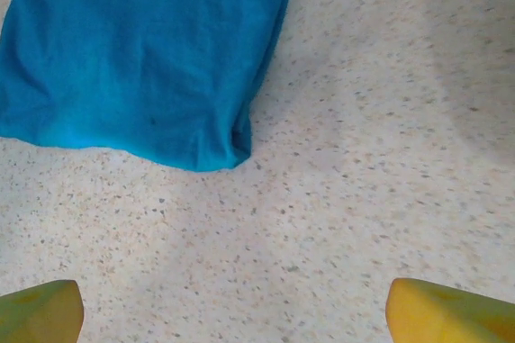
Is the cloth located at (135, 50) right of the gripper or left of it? left
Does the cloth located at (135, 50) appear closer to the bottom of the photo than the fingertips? no
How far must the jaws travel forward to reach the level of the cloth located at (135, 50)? 8.4 in
